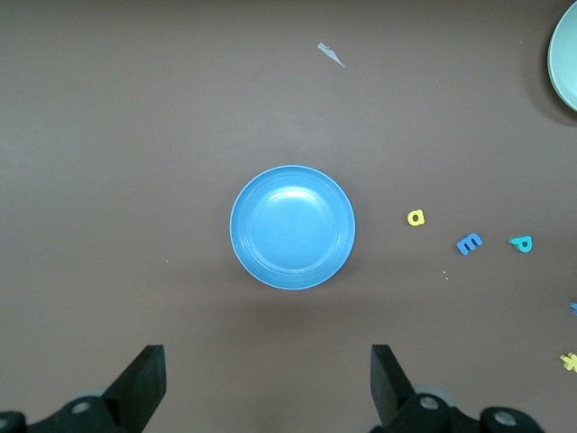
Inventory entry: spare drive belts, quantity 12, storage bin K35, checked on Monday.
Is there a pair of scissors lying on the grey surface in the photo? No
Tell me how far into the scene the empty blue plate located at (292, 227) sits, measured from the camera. 56.9 cm.
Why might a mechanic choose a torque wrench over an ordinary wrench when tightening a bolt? A torque wrench lets the mechanic tighten the bolt to a specified torque.
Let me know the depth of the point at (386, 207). 56.8 cm.
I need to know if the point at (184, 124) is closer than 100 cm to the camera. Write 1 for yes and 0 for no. 1
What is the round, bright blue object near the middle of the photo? A plate
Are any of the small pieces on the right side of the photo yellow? Yes, some of the small pieces on the right are yellow.
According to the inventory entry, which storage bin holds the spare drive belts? Bin K35
